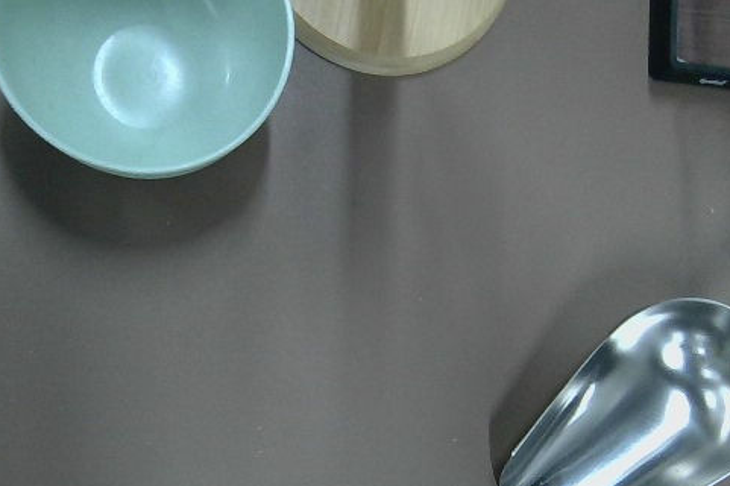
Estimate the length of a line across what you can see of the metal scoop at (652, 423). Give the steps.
Real size ≈ 9.3 cm
Edge pixels: (588, 359), (712, 484)
Size in pixels = √((712 - 588)² + (484 - 359)²) = 176 px
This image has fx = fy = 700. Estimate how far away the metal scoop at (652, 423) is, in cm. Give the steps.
Distance from the camera = focal length × real size / size in pixels = 700 × 9.3 / 176 = 37.0 cm
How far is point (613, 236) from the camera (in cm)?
39.5
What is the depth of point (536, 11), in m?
0.395
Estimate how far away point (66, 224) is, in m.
0.352
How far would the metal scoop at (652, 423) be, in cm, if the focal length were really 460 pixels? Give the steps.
Distance from the camera = focal length × real size / size in pixels = 460 × 9.3 / 176 = 24.3 cm
